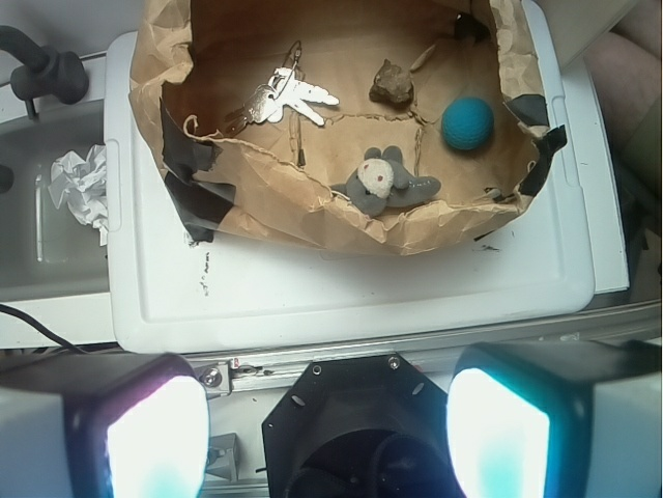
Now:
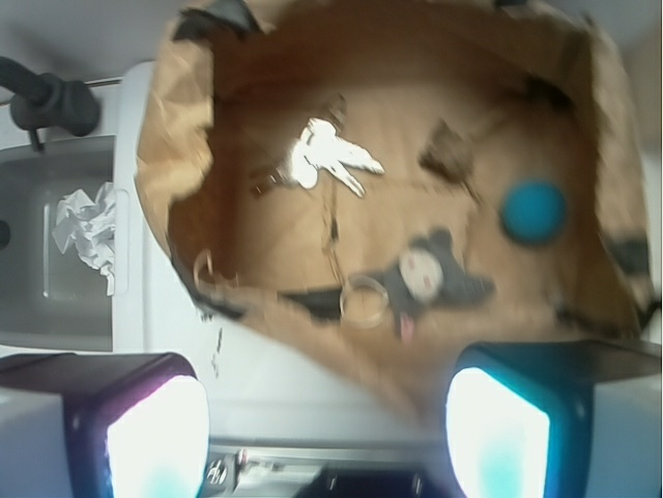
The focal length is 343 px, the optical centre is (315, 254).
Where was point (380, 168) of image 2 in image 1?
[336, 101]
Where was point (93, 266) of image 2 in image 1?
[86, 221]
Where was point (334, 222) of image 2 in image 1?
[300, 150]
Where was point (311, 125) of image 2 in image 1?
[275, 71]
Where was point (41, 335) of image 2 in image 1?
[40, 286]
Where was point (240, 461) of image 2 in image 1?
[233, 367]
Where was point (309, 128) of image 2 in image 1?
[274, 75]
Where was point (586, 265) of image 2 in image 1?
[514, 158]
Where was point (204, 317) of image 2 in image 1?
[192, 244]
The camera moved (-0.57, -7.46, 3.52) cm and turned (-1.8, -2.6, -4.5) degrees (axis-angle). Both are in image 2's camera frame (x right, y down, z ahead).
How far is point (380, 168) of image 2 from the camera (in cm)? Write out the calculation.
In image 1: (336, 101)
Lens distortion: small
Without the rotation = (336, 101) rotated by (1.8, 2.6, 4.5) degrees = (365, 90)
Shift in y = 90 − 168 = -78 px
Pixels from centre = 90 − 254 = -164 px
Depth = (focal length × move down − pixels from centre × move ahead) ÷ shift = (343 × (-7.46) − (-164) × 3.52) ÷ (-78) = (-2558.78 − (-577.28)) ÷ (-78) = -1981.5 ÷ (-78) = 25.4 cm
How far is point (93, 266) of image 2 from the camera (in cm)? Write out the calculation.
In image 1: (86, 221)
Lens distortion: too large to triangulate
Depth by eye ≈ 31.5 cm
